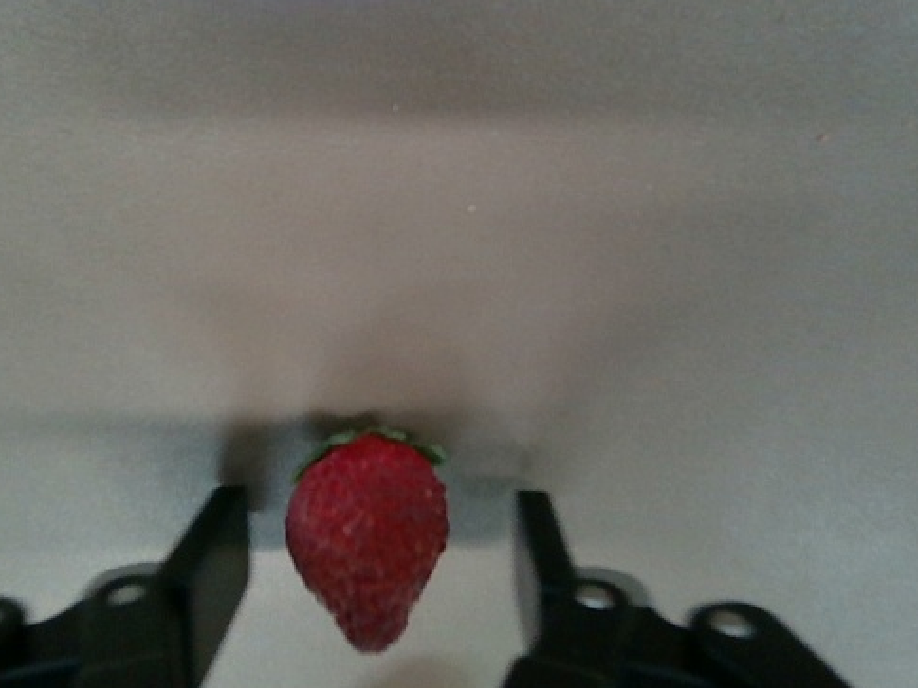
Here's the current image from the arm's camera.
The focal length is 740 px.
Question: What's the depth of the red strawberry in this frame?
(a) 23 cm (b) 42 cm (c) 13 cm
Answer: (c) 13 cm

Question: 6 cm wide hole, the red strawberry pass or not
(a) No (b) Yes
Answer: (b) Yes

